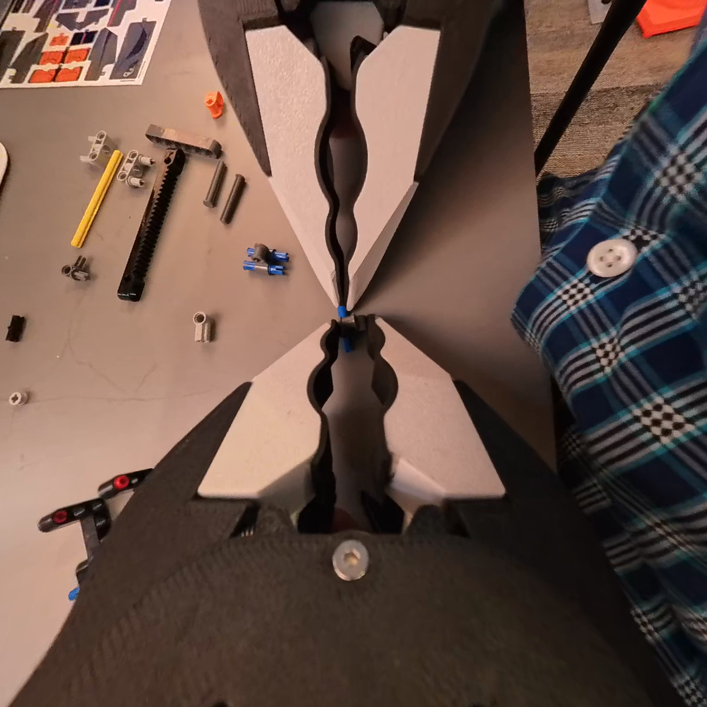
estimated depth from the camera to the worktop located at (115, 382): 17 cm.
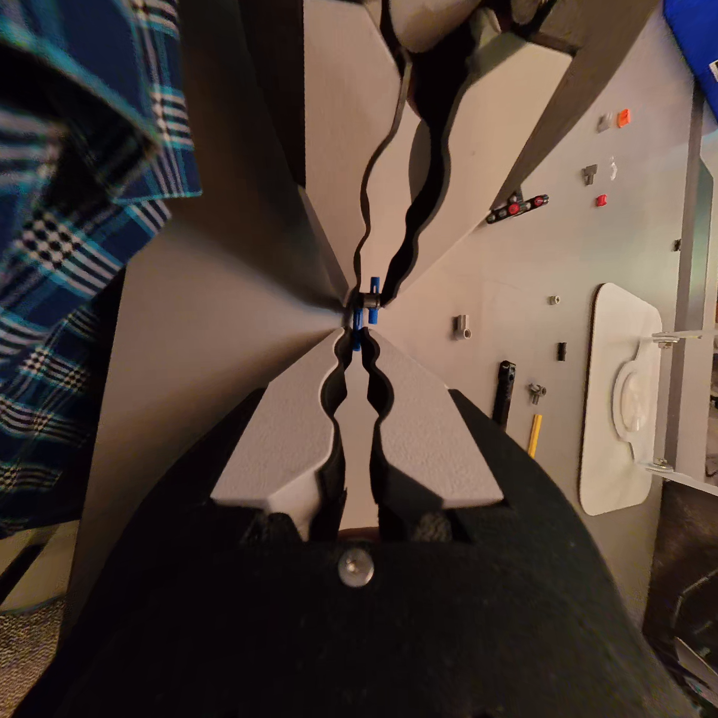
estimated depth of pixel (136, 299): 11 cm.
